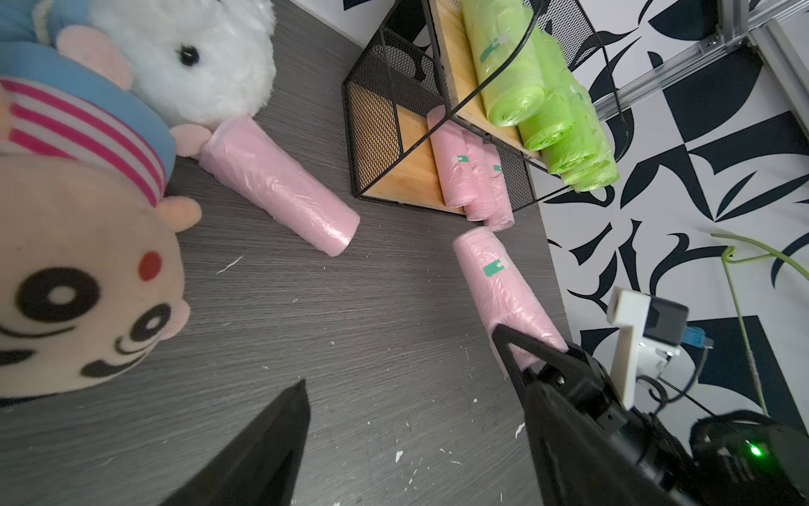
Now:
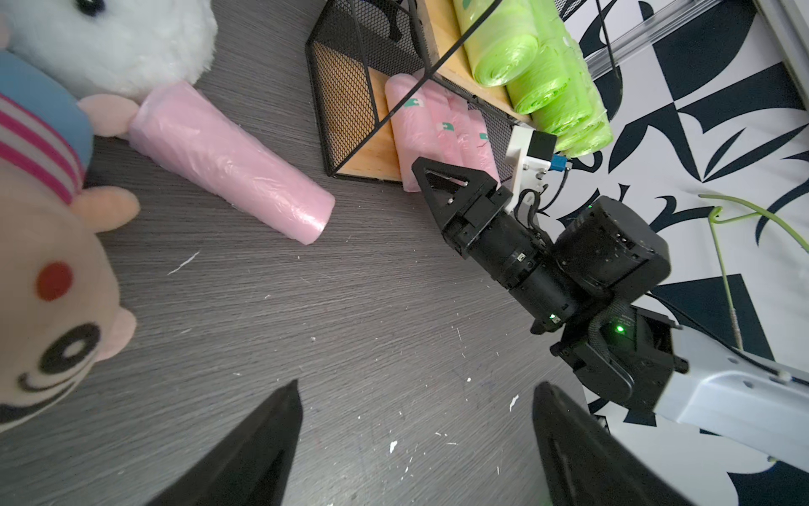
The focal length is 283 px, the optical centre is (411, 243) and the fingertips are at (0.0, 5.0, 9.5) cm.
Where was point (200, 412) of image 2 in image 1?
[232, 398]
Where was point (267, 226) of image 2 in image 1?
[300, 237]
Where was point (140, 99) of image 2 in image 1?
[213, 128]
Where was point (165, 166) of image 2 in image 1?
[223, 182]
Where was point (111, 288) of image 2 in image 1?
[180, 278]
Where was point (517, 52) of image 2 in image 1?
[526, 99]
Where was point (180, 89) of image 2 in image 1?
[243, 121]
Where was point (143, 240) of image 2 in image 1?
[199, 243]
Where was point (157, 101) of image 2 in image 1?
[225, 130]
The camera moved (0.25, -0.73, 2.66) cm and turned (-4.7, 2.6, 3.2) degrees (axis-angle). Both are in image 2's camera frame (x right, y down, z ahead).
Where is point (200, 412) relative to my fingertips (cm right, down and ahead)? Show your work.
In image 1: (232, 398)
Lens distortion: small
With the camera's turn undone = (232, 398) rotated by (4.7, -2.6, -3.2) degrees = (230, 383)
Shift in x = 230 − 200 = 30 px
Pixels from centre = 230 − 411 = -181 px
Depth = (focal length × move right − pixels from centre × move ahead) / shift = (283 × 0.25 − (-181) × 2.66) / 30 = (70.75 − (-481.46)) / 30 = 552.21 / 30 = 18.4 cm
Right of the camera ≈ -13.8 cm
Down from the camera ≈ 10.3 cm
From the fingertips = (right, down, depth) − fingertips = (-13.8, 10.3, 18.4) − (0.0, 5.0, 9.5) = (-13.8, 5.3, 8.9) cm
Would closing now pinch that exact spot? no
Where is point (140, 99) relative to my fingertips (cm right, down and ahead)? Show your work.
In image 1: (213, 128)
Lens distortion: small
With the camera's turn undone = (213, 128) rotated by (4.7, -2.6, -3.2) degrees = (178, 108)
Shift in x = 178 − 140 = 38 px
Pixels from centre = 178 − 411 = -233 px
Depth = (focal length × move right − pixels from centre × move ahead) / shift = (283 × 0.25 − (-233) × 2.66) / 38 = (70.75 − (-619.78)) / 38 = 690.53 / 38 = 18.2 cm
Right of the camera ≈ -17.5 cm
Down from the camera ≈ -8.7 cm
From the fingertips = (right, down, depth) − fingertips = (-17.5, -8.7, 18.2) − (0.0, 5.0, 9.5) = (-17.5, -13.7, 8.7) cm
Would closing now pinch that exact spot? no
